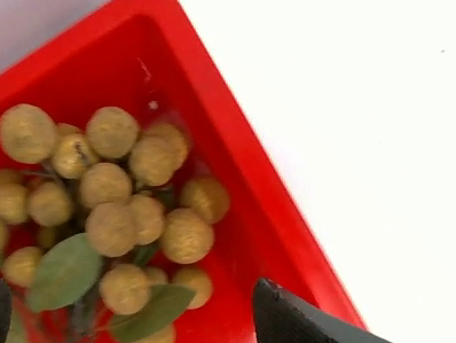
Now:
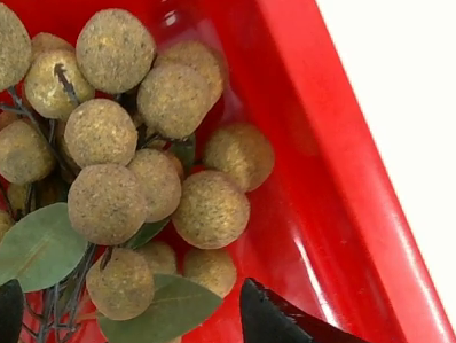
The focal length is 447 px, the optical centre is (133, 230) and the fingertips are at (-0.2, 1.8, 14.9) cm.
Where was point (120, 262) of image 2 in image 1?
[124, 270]
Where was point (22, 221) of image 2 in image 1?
[52, 250]
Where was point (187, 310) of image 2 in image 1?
[173, 305]
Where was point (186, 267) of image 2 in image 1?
[173, 282]
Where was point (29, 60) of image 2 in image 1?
[56, 141]
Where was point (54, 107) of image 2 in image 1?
[73, 170]
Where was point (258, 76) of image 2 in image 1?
[211, 143]
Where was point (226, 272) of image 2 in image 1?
[203, 282]
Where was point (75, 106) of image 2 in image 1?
[87, 168]
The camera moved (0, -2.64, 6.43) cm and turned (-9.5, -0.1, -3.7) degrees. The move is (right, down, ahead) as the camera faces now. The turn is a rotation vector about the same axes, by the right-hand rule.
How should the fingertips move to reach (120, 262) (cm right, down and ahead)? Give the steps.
Same point in image 1: (124, 270)
Lens distortion: small
Without the rotation = (124, 270) rotated by (9.5, 0.1, 3.7) degrees = (125, 195)
Shift in y = 195 - 262 = -67 px
Pixels from centre = 195 - 230 = -35 px
Depth = (focal length × move down - pixels from centre × move ahead) / shift = (447 × (-2.64) - (-35) × 6.43) / (-67) = (-1180.08 - (-225.05)) / (-67) = -955.03 / (-67) = 14.3 cm
Right of the camera = (x - centre x) × depth / focal length = (120 - 133) × 14.3 / 447 = -0.4 cm
Down from the camera = (y - centre y) × depth / focal length = (262 - 230) × 14.3 / 447 = 1.0 cm
From the fingertips = (right, down, depth) - fingertips = (-0.4, 1.0, 14.3) - (-0.2, 1.8, 14.9) = (-0.2, -0.8, -0.6) cm
Between the fingers? yes
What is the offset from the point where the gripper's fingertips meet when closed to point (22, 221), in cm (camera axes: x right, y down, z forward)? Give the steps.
Same point in image 1: (52, 250)
Lens distortion: small
Without the rotation = (52, 250) rotated by (9.5, 0.1, 3.7) degrees = (53, 170)
Shift in y = 170 - 221 = -51 px
Pixels from centre = 170 - 230 = -60 px
Depth = (focal length × move down - pixels from centre × move ahead) / shift = (447 × (-2.64) - (-60) × 6.43) / (-51) = (-1180.08 - (-385.8)) / (-51) = -794.28 / (-51) = 15.6 cm
Right of the camera = (x - centre x) × depth / focal length = (22 - 133) × 15.6 / 447 = -3.9 cm
Down from the camera = (y - centre y) × depth / focal length = (221 - 230) × 15.6 / 447 = -0.3 cm
From the fingertips = (right, down, depth) - fingertips = (-3.9, -0.3, 15.6) - (-0.2, 1.8, 14.9) = (-3.7, -2.1, 0.7) cm
Between the fingers? no
